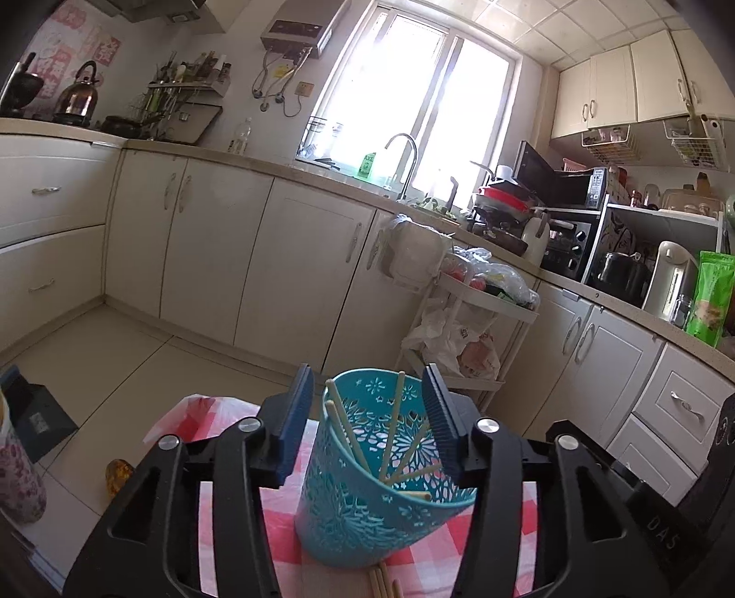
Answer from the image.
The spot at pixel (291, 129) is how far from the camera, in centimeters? The spot at pixel (291, 129) sits about 127.5 cm away.
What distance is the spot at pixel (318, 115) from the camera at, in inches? Its depth is about 52.7 in.
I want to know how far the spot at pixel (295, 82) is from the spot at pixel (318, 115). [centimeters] Straight line: 25.2 cm.
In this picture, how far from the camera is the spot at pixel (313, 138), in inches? The spot at pixel (313, 138) sits about 54.3 in away.
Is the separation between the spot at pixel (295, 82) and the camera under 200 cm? Yes
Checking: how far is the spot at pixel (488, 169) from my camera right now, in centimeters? Around 133.8 cm.
